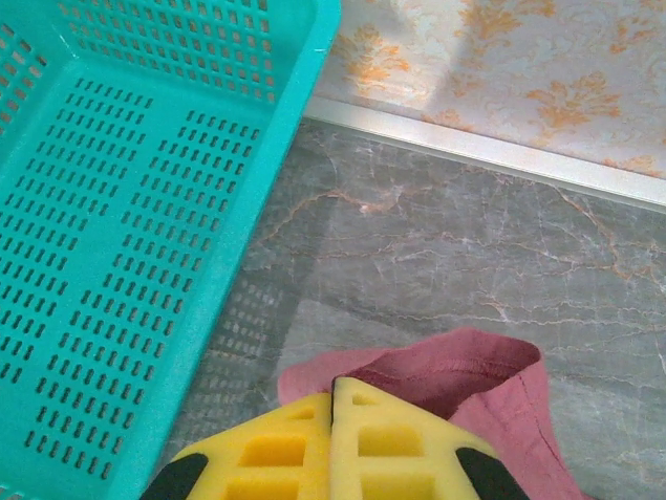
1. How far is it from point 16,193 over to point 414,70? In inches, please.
11.9 inches
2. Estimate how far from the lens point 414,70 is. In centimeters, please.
28.5 centimeters
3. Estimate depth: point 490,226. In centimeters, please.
28.7 centimeters
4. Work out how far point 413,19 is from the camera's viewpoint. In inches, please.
9.7 inches
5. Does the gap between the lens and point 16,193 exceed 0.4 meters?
no
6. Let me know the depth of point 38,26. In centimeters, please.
29.5 centimeters
